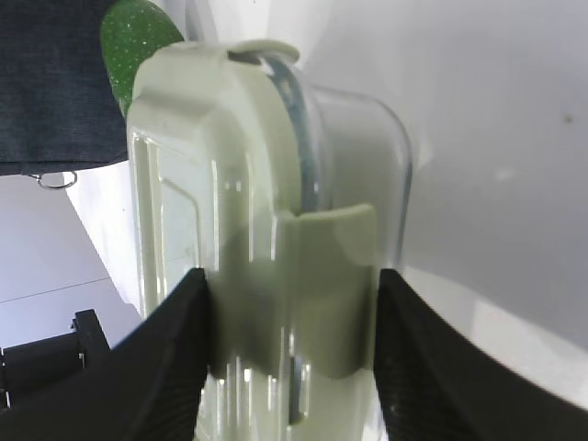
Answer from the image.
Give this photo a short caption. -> Gripper at a pale green container
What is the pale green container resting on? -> A white surface
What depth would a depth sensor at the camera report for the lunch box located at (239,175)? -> 98mm
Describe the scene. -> Two dark gripper fingers reach toward a pale green and clear plastic container on a white surface. Behind it are a rounded green object and some dark fabric at the upper left. A grayish area shows along the left edge.
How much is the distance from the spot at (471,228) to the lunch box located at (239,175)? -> 63mm
